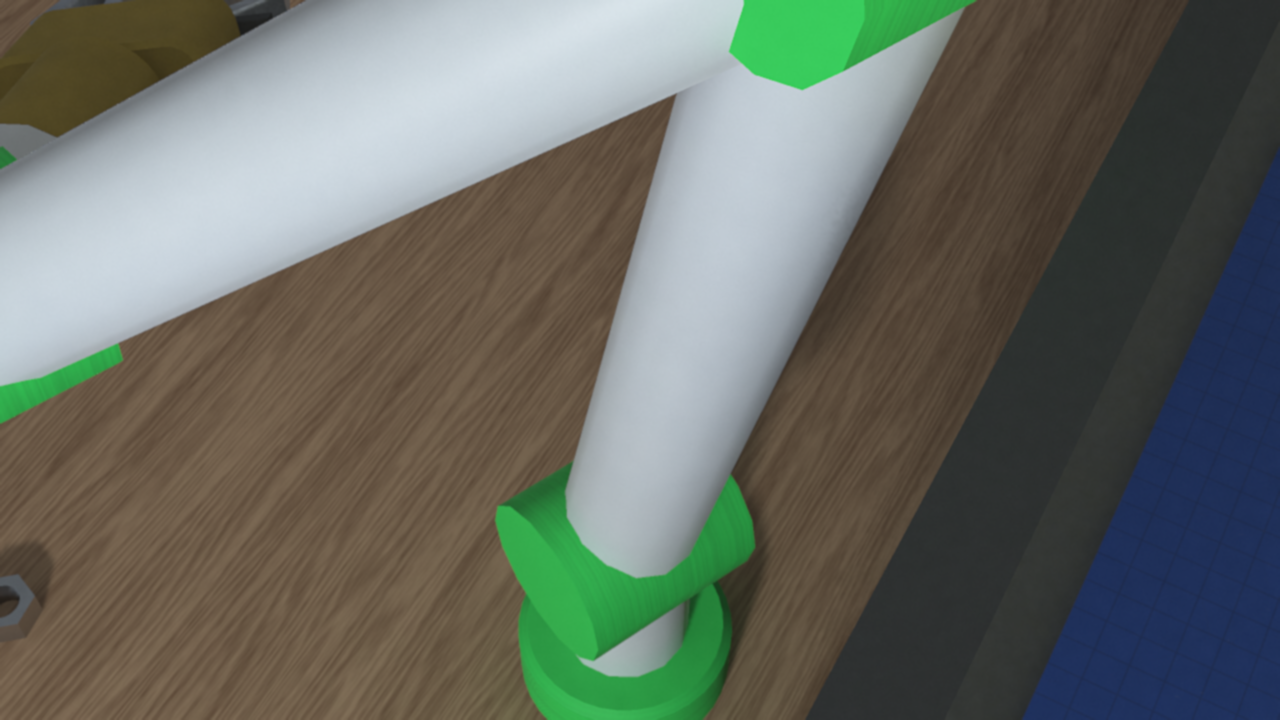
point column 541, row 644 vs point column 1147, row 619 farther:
point column 1147, row 619
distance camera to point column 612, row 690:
70.3 centimetres
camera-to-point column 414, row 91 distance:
35.5 centimetres
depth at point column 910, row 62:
34.9 centimetres
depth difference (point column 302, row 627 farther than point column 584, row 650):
10.7 centimetres
